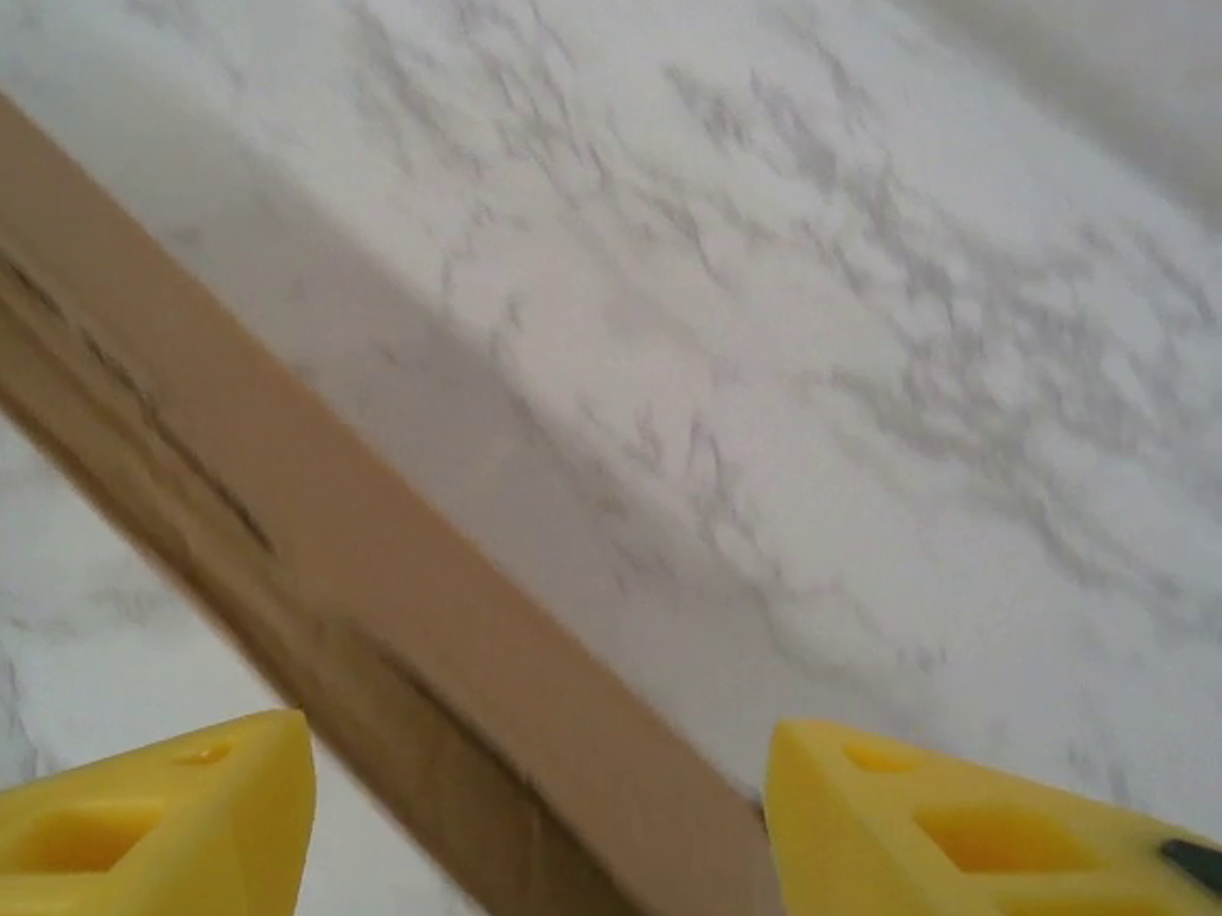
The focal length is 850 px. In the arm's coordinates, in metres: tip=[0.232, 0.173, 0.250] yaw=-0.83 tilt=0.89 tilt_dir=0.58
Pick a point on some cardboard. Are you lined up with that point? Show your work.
Cardboard: pixel (572, 814)
Where the gripper would land if it went straight down: (464, 787)
Offset right in the image ≈ 0.021 m
Offset up in the image ≈ -0.005 m
Image right, in the arm's axes = (cos(yaw), sin(yaw)) = (cos(-0.83), sin(-0.83)) = (0.675, -0.738)
Image up, in the arm's axes = (-sin(yaw), cos(yaw)) = (0.738, 0.675)
Move = offset right × image right + offset up × image up = 0.021 × (0.675, -0.738) + (-0.005) × (0.738, 0.675) = (0.010, -0.019) m
Goal = tip + move = (0.232, 0.173) + (0.010, -0.019) = (0.242, 0.154) m
Distance to move = √(0.010² + (-0.019)²) = 0.021 m
Lined up (within 0.02 m)? 0.021 ≥ 0.02, so no
